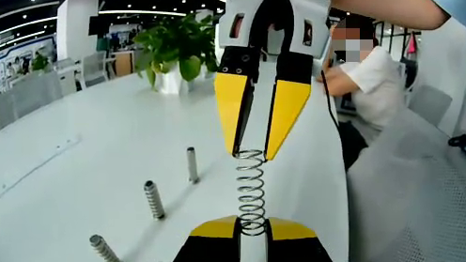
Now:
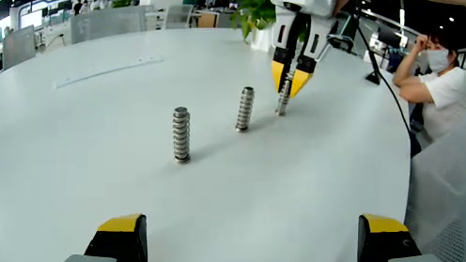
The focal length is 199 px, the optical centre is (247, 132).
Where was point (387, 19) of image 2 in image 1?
hidden
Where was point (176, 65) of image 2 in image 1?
[90, 144]
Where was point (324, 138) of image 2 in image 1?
[244, 193]
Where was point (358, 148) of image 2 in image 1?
[283, 190]
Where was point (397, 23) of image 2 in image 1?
hidden
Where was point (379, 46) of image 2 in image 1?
hidden
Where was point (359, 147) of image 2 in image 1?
[284, 188]
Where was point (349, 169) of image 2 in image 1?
hidden
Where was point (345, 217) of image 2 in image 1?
out of view
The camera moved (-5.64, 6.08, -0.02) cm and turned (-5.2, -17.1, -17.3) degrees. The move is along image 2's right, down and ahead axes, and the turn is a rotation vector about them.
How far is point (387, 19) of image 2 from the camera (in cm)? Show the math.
Same point in image 1: hidden, so can't triangulate
Depth ≈ 402.7 cm
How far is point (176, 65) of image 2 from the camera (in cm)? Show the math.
Same point in image 1: (90, 144)
Lens distortion: too large to triangulate
Depth ≈ 43.2 cm
